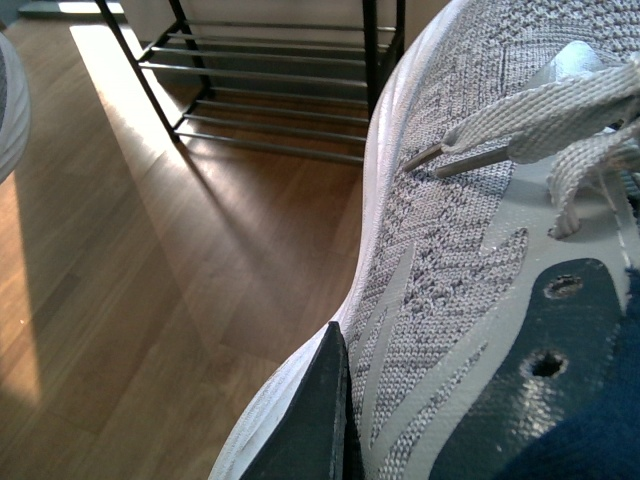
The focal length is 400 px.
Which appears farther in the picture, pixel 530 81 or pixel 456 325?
pixel 530 81

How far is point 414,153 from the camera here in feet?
0.342

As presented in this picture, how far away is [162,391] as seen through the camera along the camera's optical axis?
2.068 ft

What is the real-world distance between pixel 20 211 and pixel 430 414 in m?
1.134

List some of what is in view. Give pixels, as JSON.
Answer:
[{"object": "rack", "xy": [372, 70]}]

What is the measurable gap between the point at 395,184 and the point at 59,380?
76.8 centimetres

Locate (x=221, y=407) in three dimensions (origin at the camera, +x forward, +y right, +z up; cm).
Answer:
(60.0, -15.0, -24.6)

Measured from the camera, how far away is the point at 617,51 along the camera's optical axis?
9.3 cm

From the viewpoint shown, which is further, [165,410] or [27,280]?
[27,280]

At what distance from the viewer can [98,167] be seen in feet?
3.259

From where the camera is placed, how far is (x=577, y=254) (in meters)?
0.065

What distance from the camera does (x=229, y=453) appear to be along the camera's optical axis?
0.345 feet

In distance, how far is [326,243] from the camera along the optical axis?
2.471ft

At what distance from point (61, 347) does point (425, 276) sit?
809 millimetres

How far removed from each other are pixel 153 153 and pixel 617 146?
1056 mm

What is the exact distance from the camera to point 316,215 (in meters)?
0.800

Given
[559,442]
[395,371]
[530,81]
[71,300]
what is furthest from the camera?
[71,300]

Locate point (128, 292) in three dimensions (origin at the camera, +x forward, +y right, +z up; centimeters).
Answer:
(75.4, -36.5, -9.1)
